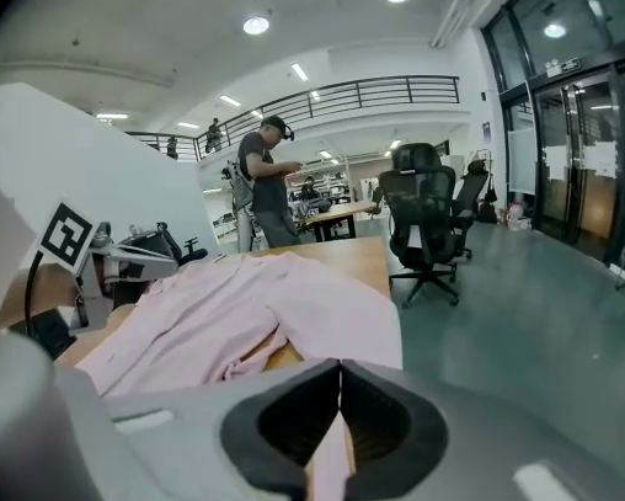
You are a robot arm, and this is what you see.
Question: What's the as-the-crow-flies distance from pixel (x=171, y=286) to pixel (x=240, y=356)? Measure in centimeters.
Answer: Roughly 52.6 cm in a straight line.

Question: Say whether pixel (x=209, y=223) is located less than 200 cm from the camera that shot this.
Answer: No.

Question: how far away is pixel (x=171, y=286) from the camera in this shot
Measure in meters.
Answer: Around 0.575 m.

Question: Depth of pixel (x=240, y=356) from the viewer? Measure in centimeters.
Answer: About 22.6 cm.

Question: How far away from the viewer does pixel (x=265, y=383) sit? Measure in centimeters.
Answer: About 7.1 cm from the camera.

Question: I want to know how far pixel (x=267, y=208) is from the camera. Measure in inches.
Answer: Pixel (x=267, y=208) sits about 54.7 in away.

